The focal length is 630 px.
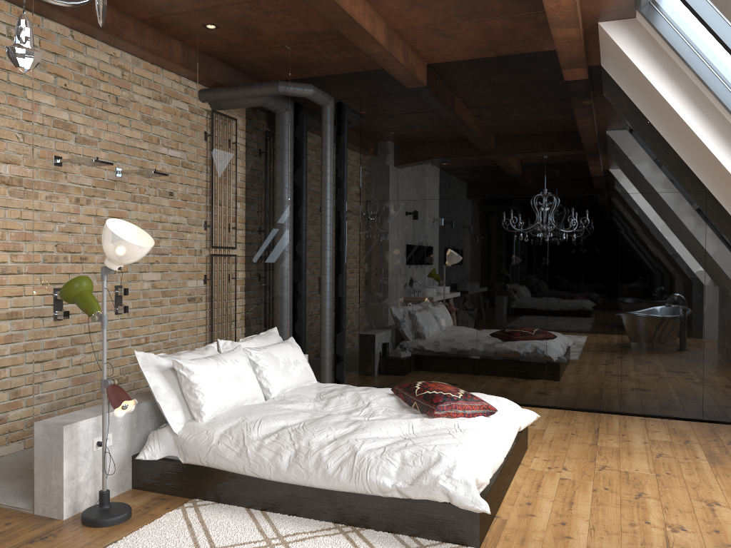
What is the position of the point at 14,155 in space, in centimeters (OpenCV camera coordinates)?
(-246, -83, 443)

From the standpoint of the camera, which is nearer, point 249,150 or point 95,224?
point 95,224

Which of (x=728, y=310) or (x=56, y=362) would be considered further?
(x=728, y=310)

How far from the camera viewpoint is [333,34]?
557 centimetres

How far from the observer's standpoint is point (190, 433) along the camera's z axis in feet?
12.0

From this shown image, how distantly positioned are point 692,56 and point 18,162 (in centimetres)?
472

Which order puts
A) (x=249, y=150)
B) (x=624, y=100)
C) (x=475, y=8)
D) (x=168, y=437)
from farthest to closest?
(x=624, y=100)
(x=249, y=150)
(x=475, y=8)
(x=168, y=437)

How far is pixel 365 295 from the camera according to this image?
21.9 ft

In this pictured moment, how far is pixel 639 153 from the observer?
567 centimetres

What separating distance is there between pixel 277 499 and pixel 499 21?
4.10 meters

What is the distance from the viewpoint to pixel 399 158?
21.3 ft

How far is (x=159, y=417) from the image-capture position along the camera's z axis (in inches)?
157

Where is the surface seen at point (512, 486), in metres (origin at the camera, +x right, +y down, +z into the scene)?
(0.90, 1.30, 3.85)

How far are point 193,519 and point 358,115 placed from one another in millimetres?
4544

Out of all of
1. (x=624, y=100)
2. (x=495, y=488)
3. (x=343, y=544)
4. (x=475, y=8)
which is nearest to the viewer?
(x=343, y=544)

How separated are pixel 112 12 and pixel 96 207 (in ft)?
3.95

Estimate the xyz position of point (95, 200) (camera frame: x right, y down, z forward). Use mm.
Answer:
(-1601, -438, 3751)

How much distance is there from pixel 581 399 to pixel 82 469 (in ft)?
14.1

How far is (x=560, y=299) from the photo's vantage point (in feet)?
19.5

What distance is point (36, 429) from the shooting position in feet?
11.1

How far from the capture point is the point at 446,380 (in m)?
6.36

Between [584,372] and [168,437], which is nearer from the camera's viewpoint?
[168,437]

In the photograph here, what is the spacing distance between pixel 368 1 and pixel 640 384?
13.2 feet
